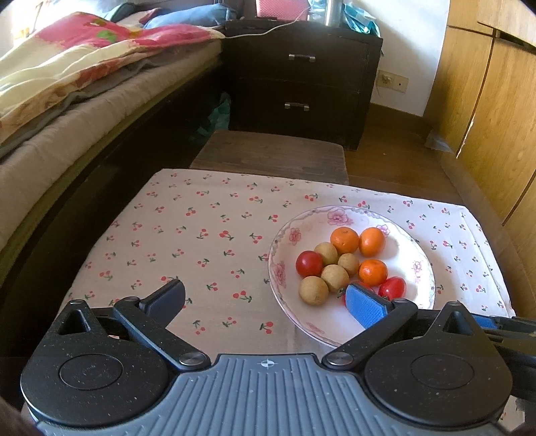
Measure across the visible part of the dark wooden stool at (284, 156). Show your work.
Physical span ≈ 26.7 cm
Endpoints: (202, 148), (345, 163)
Apparent span = sqrt((345 - 202)^2 + (163 - 148)^2) = 144 px
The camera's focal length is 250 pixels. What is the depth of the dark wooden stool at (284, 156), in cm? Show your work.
Depth = focal length * physical span / apparent span = 250 * 26.7 / 144 = 46.4 cm
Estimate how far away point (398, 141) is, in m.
1.06
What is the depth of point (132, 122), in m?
0.38
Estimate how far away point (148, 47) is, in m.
0.35
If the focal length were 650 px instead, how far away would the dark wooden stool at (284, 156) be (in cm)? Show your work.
Depth = focal length * physical span / apparent span = 650 * 26.7 / 144 = 120.5 cm
